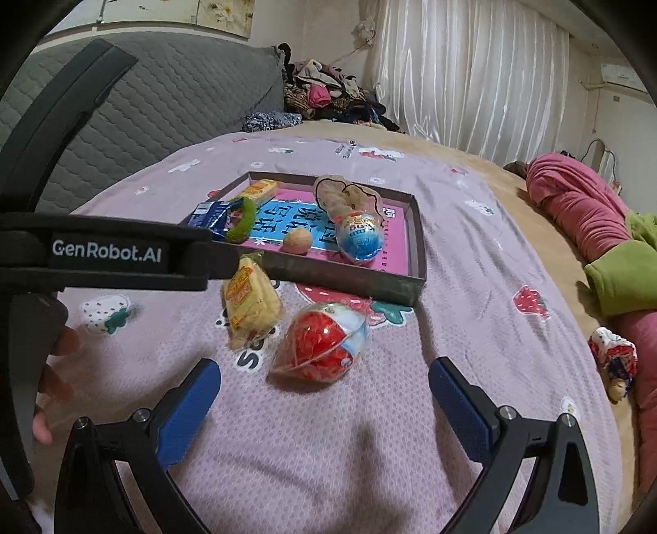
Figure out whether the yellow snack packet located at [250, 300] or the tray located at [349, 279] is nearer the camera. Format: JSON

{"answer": "yellow snack packet"}

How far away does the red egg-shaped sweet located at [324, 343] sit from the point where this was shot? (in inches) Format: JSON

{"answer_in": 5.7}

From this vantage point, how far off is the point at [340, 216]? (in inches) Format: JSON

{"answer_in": 11.6}

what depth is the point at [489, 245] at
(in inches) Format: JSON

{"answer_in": 13.6}

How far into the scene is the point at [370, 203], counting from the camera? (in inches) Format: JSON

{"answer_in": 13.1}

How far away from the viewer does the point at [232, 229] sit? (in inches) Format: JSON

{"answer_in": 11.5}

